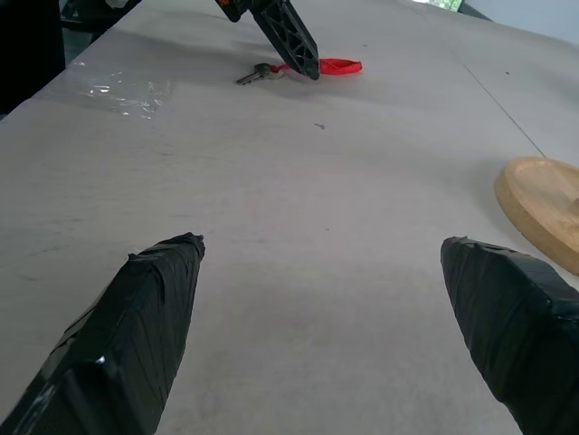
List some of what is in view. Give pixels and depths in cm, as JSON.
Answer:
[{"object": "keychain", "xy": [339, 66], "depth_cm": 32.7}]

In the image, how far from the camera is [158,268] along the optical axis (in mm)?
73

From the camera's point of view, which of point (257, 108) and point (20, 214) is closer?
point (20, 214)

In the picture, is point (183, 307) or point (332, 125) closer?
point (183, 307)

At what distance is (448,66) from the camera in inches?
16.85

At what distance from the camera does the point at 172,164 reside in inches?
7.70

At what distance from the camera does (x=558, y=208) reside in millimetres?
232

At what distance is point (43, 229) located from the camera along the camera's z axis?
0.148 m

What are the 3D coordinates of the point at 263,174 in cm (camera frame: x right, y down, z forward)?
(-1.2, -2.5, 20.7)

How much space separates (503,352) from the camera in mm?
71

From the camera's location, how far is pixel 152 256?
0.254 feet

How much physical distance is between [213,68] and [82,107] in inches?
4.30

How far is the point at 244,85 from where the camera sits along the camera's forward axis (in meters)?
0.274

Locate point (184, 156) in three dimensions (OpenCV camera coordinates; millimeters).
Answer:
(-57, -35, 202)

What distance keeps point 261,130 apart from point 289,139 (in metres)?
0.020

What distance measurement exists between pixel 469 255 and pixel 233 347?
8.5cm

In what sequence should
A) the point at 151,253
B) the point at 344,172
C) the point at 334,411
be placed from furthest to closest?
the point at 344,172 > the point at 334,411 > the point at 151,253

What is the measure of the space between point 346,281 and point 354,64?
9.37 inches
